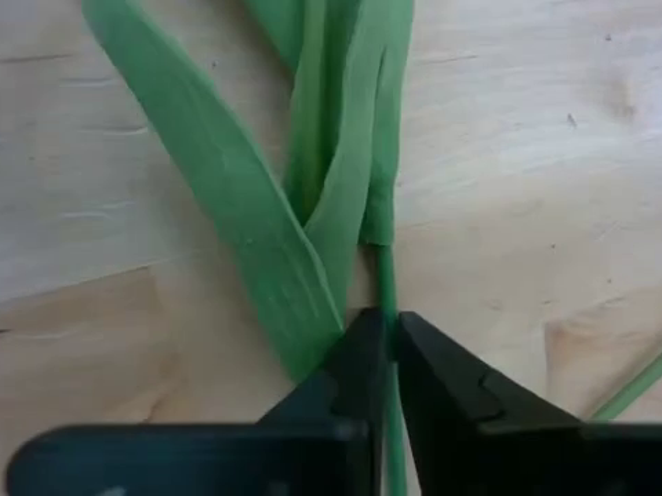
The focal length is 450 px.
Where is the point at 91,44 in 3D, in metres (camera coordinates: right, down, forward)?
(-0.044, -0.038, 0.084)

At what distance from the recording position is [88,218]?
90mm

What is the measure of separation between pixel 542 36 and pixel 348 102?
0.056 metres

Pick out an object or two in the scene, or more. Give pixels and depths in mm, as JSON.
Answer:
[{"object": "broad leaf", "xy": [224, 207], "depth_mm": 91}, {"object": "thin green stem", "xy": [384, 281], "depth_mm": 105}]

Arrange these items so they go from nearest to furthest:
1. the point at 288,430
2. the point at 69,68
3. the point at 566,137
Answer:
1. the point at 288,430
2. the point at 69,68
3. the point at 566,137

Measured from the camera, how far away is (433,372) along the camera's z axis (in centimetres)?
7.1

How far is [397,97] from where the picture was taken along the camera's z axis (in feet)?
0.317

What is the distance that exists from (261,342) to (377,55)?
6.9 cm

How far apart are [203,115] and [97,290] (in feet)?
0.139

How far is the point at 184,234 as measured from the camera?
3.79 inches

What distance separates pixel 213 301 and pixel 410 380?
0.153 ft

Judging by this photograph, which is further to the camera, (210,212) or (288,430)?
(210,212)

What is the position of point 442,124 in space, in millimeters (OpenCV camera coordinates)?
(27, -30, 106)

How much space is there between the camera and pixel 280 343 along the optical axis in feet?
0.327

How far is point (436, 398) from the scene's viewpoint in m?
0.068

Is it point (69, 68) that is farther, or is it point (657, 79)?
point (657, 79)

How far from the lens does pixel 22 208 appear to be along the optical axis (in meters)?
0.087

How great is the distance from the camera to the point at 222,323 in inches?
4.04
